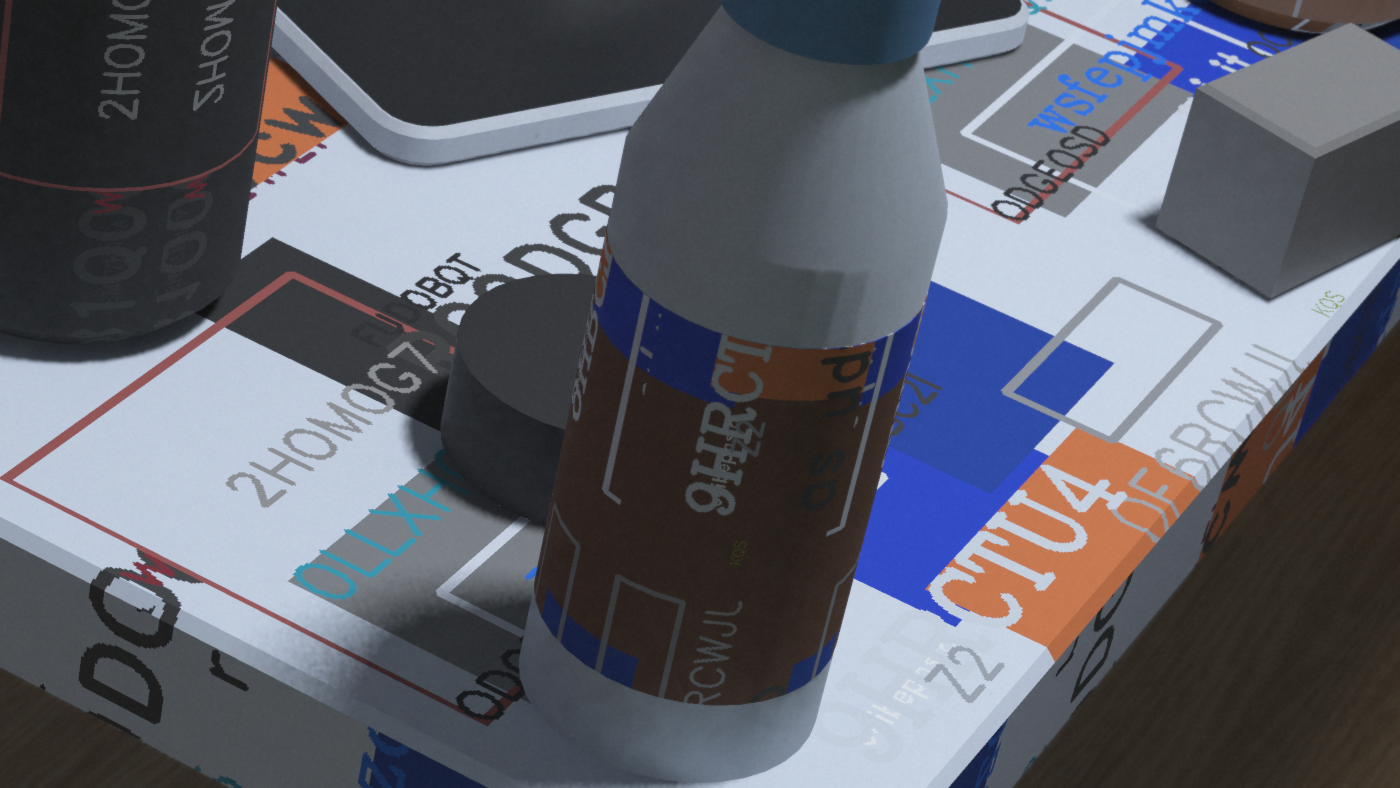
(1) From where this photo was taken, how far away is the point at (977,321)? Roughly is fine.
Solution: Around 709 mm.
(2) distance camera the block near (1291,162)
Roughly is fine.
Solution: Roughly 720 mm from the viewpoint.
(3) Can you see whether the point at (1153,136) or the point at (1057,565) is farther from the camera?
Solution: That's the point at (1153,136).
